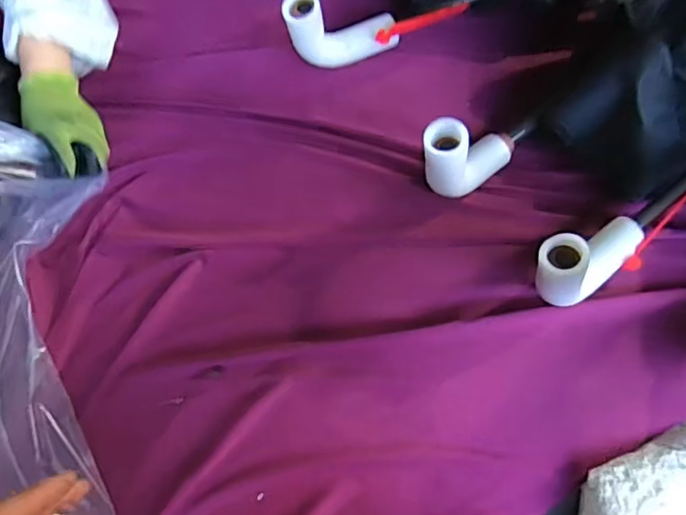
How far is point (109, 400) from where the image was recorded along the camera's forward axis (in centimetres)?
68.3

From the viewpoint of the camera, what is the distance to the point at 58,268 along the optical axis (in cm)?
74.4

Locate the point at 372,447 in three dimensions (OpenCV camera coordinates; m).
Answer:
(0.032, 0.214, 0.672)

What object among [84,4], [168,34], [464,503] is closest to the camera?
[464,503]

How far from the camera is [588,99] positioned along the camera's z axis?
0.765 metres

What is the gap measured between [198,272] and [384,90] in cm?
42.2

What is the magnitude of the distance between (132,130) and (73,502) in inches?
23.19

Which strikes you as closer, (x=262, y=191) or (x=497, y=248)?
(x=497, y=248)

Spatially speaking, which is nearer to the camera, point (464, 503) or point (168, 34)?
point (464, 503)

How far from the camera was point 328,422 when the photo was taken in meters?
0.683

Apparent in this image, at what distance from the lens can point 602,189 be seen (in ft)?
2.522

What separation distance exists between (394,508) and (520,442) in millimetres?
158

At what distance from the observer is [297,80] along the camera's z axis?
902 millimetres

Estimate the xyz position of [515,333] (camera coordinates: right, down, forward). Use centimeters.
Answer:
(20.5, 8.9, 71.2)

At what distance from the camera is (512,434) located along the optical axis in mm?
676

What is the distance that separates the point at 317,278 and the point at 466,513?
324 mm

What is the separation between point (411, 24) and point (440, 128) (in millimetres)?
292

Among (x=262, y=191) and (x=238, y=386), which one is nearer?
(x=238, y=386)

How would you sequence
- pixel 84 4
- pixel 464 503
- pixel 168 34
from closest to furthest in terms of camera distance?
pixel 464 503
pixel 84 4
pixel 168 34

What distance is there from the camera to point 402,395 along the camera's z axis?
27.06 inches

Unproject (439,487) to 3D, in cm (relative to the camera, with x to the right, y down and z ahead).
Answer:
(10.4, 25.0, 65.5)

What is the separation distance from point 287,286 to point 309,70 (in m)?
0.362

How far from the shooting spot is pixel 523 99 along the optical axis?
0.854m
